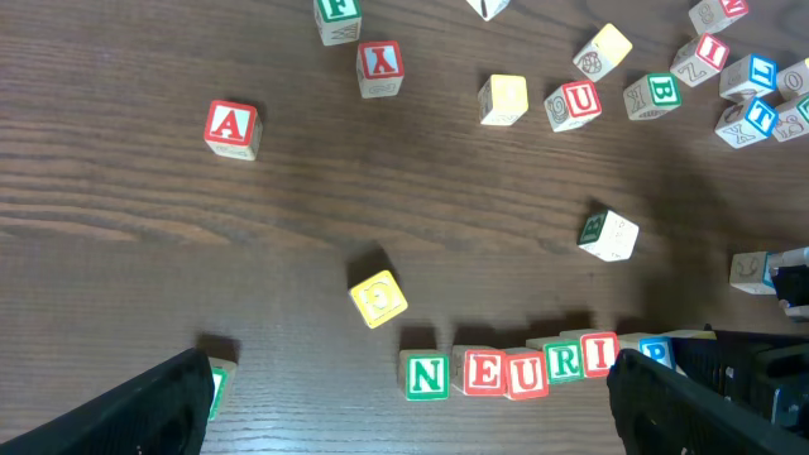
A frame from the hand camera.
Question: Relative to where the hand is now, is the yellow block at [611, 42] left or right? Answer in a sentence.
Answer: Relative to the end effector, the yellow block at [611, 42] falls on the right.

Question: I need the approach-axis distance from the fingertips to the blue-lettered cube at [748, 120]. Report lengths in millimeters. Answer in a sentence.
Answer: The blue-lettered cube at [748, 120] lies ahead of the gripper tips, along the gripper axis, by 301mm.

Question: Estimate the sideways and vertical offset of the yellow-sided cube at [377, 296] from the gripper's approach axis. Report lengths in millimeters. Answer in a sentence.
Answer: The in-plane displacement from the gripper axis to the yellow-sided cube at [377, 296] amounts to 20mm to the left and 92mm down.

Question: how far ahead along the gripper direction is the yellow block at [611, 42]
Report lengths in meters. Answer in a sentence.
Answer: Depth-wise, along the approach, the yellow block at [611, 42] lies in front of the fingers by 0.312m.

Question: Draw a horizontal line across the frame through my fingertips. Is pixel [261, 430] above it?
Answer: No.

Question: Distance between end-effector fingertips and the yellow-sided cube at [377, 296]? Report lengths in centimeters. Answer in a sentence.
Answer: The yellow-sided cube at [377, 296] sits 18.4cm from the gripper's fingertips.

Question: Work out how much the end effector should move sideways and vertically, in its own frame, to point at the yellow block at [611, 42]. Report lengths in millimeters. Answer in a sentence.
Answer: To line the gripper up with the yellow block at [611, 42] in its own frame, it should move 174mm to the right and 62mm up.

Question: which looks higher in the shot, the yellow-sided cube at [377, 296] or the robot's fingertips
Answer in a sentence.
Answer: In the shot, the yellow-sided cube at [377, 296] appears higher than the robot's fingertips.

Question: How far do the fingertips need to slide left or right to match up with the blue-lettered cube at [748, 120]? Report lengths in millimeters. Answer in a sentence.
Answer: Centering the tool tip on the blue-lettered cube at [748, 120] calls for a sideways translation of 307mm to the right.

